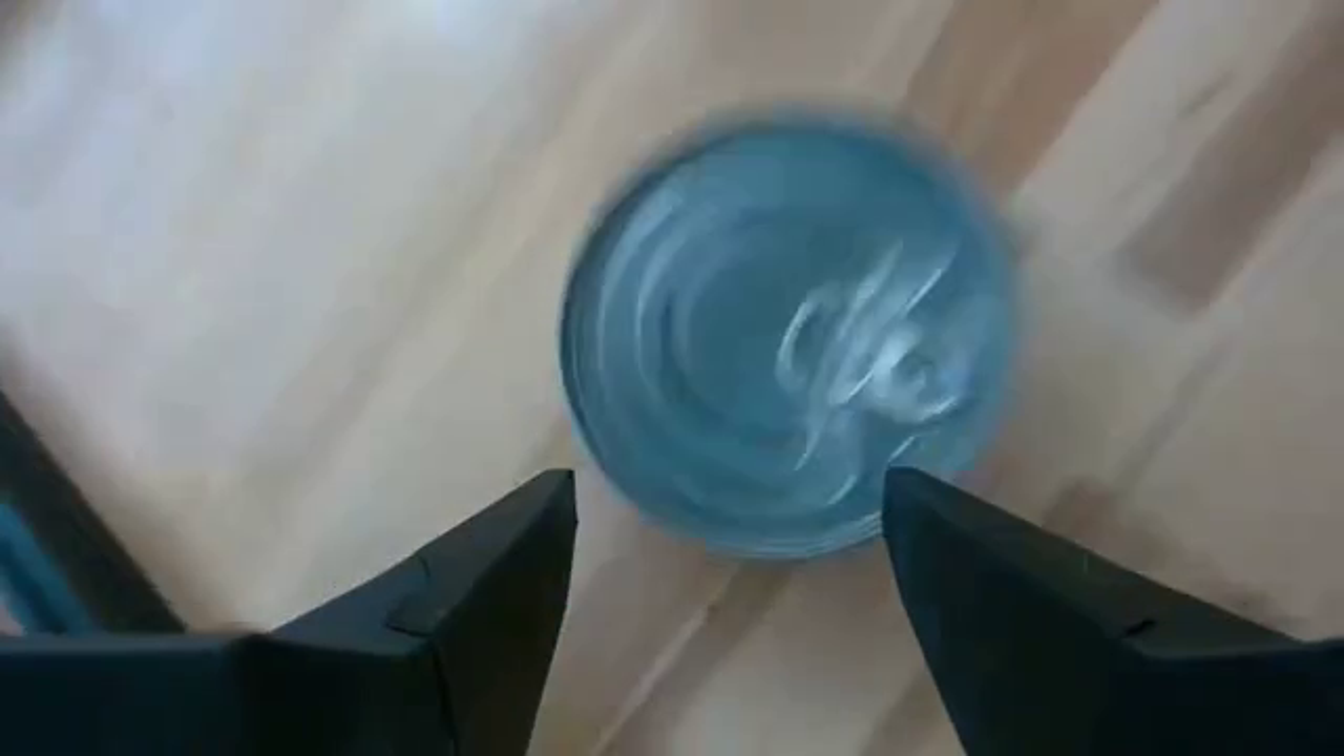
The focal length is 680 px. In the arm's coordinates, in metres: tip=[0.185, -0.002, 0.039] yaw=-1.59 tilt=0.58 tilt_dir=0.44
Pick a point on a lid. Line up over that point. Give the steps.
Lid: at (788, 339)
Going straight down, the gripper lands at: (763, 502)
Gap right in the picture ≈ 0.006 m
Gap up in the picture ≈ 0.031 m
Picture right, in the arm's axes = (cos(yaw), sin(yaw)) = (cos(-1.59), sin(-1.59)) = (-0.019, -1.000)
Picture up, in the arm's axes = (-sin(yaw), cos(yaw)) = (1.000, -0.019)
Move = gap right × picture right + gap up × picture up = 0.006 × (-0.019, -1.000) + 0.031 × (1.000, -0.019) = (0.031, -0.007) m
Goal = tip + move = (0.185, -0.002) + (0.031, -0.007) = (0.216, -0.009) m
Distance to move = √(0.031² + (-0.007)²) = 0.032 m
Already lined up (within 0.02 m)? 0.032 ≥ 0.02, so no
